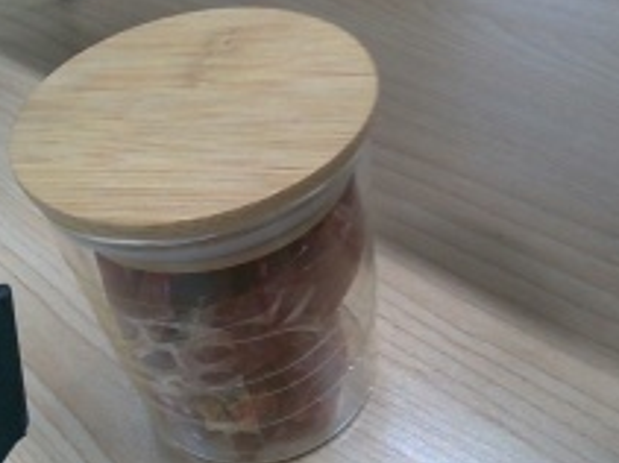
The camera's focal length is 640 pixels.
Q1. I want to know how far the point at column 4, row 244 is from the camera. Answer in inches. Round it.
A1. 8 inches

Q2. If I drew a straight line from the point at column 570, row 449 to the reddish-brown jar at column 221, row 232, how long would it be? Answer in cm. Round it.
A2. 9 centimeters

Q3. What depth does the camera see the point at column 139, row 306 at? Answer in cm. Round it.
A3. 10 centimeters

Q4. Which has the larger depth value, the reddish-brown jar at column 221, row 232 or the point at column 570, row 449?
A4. the point at column 570, row 449

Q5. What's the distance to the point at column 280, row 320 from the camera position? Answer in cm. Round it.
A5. 10 centimeters

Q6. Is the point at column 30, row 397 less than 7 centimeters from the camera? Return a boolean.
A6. false

